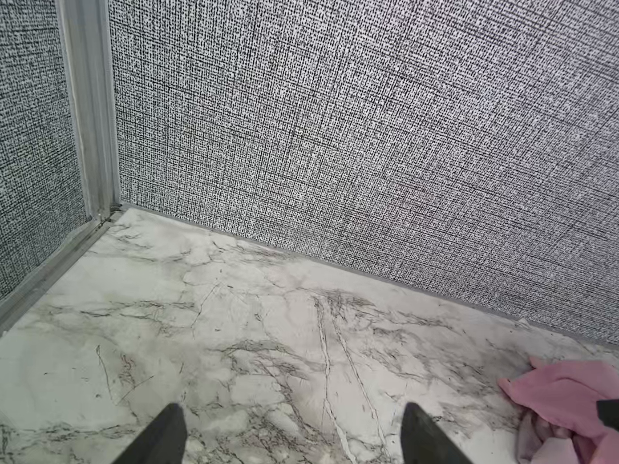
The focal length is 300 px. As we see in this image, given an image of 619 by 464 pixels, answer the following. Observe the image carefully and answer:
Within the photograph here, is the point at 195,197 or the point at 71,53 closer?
the point at 71,53

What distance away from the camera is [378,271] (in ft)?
1.946

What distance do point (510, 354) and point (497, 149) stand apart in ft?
1.024

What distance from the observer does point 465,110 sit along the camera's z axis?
0.452m

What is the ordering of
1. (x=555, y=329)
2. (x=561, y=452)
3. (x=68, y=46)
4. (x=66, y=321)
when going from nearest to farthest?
(x=66, y=321) < (x=561, y=452) < (x=68, y=46) < (x=555, y=329)

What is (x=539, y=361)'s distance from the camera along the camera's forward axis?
0.517 m

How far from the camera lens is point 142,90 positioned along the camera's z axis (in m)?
0.434

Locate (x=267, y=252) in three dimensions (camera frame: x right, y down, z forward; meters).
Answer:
(-0.073, 0.034, 0.510)

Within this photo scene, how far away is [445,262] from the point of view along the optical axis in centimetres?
58.4

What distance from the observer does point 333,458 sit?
29.3 cm

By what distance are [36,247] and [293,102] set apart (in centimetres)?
41.2

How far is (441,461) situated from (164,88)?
1.647ft

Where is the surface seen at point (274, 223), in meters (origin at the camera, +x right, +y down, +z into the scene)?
(-0.066, -0.013, 0.545)

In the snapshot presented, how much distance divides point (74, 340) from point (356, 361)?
33.3 centimetres

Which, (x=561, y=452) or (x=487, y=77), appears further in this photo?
(x=487, y=77)

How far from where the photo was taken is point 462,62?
1.378ft

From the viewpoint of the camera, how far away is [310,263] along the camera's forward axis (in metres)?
0.523

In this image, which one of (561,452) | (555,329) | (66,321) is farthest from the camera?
(555,329)

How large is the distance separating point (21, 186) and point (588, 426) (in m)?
0.725

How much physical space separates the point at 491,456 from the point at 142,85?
0.648 m

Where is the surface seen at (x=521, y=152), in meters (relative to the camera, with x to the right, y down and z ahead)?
(0.319, -0.111, 0.482)

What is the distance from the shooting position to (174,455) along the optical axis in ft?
0.268

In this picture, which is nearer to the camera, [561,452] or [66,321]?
[66,321]
